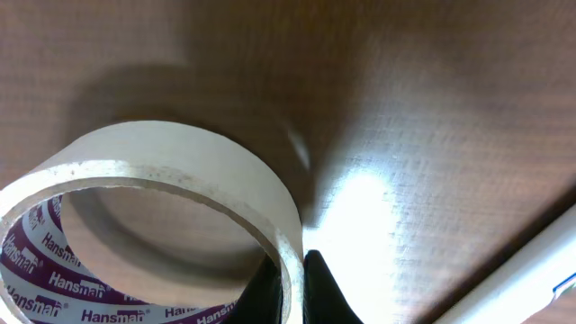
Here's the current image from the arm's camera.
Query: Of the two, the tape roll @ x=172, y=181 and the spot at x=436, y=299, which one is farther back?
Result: the spot at x=436, y=299
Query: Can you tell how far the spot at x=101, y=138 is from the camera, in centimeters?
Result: approx. 7.1 centimeters
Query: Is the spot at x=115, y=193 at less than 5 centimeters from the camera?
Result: no
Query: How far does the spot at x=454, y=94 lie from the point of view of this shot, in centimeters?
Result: approx. 7.6 centimeters
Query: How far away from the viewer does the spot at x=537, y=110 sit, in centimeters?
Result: approx. 7.6 centimeters
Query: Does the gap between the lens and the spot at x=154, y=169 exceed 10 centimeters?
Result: no
